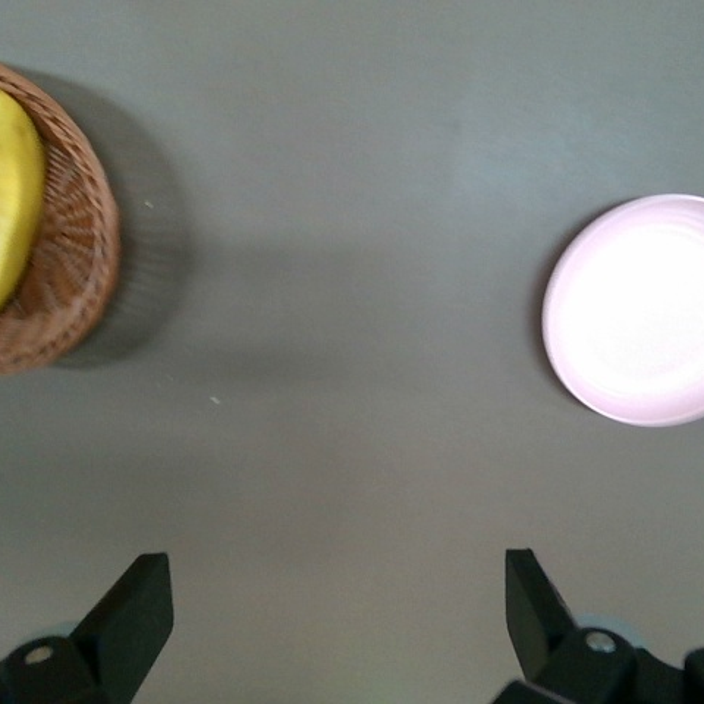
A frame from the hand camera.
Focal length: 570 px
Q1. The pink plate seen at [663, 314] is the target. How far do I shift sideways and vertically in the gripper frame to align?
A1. right 0.265 m, up 0.056 m

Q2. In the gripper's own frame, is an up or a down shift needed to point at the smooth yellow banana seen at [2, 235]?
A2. up

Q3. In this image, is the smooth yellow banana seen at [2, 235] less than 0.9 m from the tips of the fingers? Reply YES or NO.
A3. YES

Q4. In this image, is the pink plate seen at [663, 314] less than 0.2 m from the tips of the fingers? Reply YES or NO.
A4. NO

